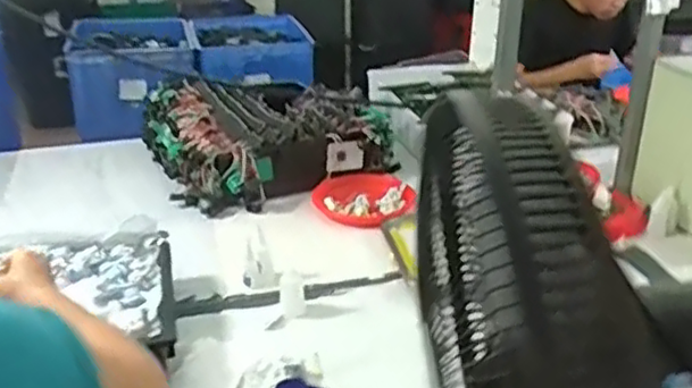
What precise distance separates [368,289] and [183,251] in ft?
1.673

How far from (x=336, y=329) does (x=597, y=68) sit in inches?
58.76

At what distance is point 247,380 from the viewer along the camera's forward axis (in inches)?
39.77

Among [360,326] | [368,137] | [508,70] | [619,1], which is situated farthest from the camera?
[619,1]

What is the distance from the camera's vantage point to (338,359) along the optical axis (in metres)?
1.064

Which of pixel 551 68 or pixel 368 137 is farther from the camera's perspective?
pixel 551 68

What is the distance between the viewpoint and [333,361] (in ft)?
3.459

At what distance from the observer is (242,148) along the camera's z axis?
57.30 inches

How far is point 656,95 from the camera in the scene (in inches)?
57.84

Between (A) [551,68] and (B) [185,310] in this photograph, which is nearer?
(B) [185,310]

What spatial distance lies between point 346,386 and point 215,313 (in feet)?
0.987

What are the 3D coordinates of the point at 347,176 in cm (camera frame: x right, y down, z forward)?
(0.3, -3.8, 161.1)

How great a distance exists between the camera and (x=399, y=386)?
975mm

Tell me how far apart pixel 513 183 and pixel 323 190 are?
1174mm

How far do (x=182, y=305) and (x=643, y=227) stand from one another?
0.911 m

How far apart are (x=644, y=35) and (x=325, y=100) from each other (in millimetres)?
661

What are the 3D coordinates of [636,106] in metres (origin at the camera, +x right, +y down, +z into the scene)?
(0.582, -0.176, 1.485)

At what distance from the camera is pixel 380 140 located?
1.590 metres

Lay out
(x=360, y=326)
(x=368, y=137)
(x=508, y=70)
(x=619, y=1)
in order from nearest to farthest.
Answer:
(x=360, y=326) < (x=508, y=70) < (x=368, y=137) < (x=619, y=1)

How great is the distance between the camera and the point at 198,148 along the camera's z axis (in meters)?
1.501

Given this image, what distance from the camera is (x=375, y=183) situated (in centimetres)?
160.4

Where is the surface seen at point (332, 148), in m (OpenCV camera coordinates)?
(-0.028, -0.095, 1.554)
